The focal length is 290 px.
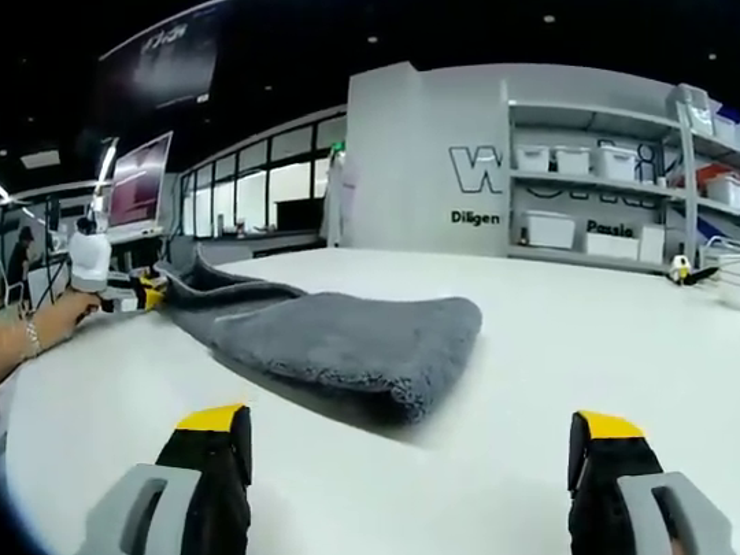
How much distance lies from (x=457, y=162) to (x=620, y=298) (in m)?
2.426

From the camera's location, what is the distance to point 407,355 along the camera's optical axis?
0.190 m

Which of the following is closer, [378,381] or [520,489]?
[520,489]

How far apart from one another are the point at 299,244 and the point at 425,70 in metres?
2.263

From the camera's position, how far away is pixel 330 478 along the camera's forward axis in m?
0.118

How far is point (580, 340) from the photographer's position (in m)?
0.255

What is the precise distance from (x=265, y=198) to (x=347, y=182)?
239.8 centimetres

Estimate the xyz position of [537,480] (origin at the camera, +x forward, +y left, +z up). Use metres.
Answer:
(0.100, -0.079, -0.102)

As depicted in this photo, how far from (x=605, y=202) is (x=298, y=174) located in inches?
160.49

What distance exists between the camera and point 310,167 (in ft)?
13.419

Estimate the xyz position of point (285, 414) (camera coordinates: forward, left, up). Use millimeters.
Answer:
(171, 57, -89)

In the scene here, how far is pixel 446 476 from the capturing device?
0.116 meters

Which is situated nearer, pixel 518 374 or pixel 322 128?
pixel 518 374

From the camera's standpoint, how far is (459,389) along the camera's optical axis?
7.73 inches

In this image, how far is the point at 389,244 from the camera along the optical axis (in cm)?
289.0

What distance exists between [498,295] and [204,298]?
46.3cm

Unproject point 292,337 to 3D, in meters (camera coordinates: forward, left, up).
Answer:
(0.237, 0.066, -0.050)

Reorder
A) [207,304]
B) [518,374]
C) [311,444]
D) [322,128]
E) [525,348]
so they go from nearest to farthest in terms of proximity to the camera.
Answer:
1. [311,444]
2. [518,374]
3. [525,348]
4. [207,304]
5. [322,128]

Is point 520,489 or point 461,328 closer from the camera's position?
point 520,489

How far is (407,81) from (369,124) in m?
0.614

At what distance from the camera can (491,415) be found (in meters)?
0.161

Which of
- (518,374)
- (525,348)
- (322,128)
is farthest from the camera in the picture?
(322,128)

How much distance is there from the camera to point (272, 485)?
11.0 centimetres
